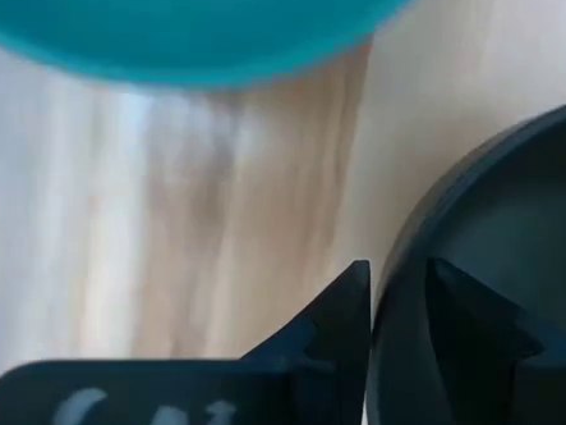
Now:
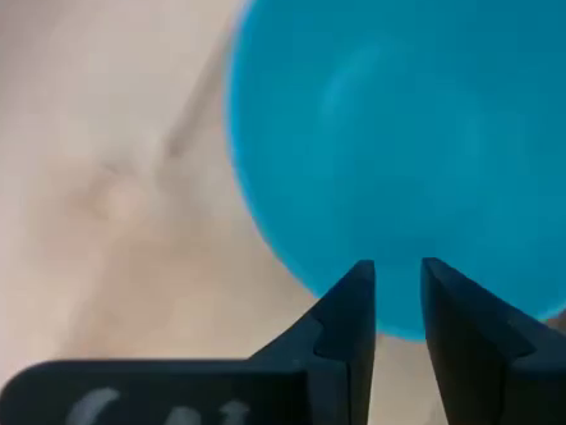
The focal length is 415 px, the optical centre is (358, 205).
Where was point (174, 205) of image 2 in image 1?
out of view
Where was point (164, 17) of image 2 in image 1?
out of view
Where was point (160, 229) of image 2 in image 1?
out of view
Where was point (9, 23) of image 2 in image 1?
out of view
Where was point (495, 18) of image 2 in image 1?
out of view
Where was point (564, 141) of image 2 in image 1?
out of view
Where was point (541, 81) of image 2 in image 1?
out of view
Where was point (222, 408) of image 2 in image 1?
on the gripper
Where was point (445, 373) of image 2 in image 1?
on the gripper
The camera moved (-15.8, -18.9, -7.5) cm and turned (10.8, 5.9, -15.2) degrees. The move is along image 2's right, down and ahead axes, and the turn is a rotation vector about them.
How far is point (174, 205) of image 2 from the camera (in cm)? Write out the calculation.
In image 1: out of view, so can't triangulate
Estimated depth ≈ 18.3 cm
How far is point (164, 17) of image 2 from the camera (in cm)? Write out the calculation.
In image 1: out of view, so can't triangulate
Estimated depth ≈ 17.8 cm
